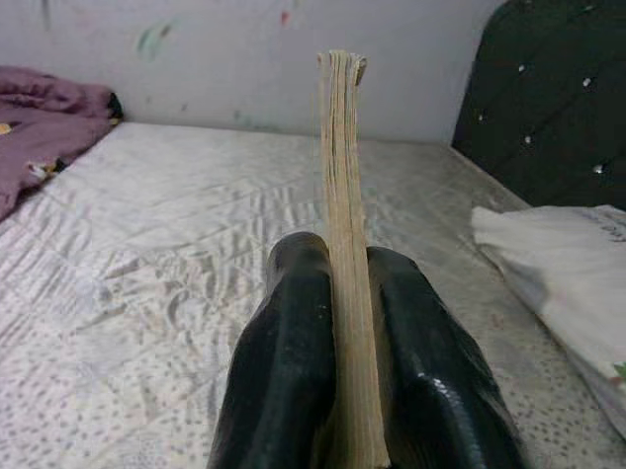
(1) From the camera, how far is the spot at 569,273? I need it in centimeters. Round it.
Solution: About 64 centimeters.
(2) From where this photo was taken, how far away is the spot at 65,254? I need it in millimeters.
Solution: About 725 millimeters.
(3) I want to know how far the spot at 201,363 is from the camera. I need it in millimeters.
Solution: About 545 millimeters.
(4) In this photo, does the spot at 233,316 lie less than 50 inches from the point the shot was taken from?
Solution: Yes.
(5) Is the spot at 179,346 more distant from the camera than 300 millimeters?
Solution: Yes.
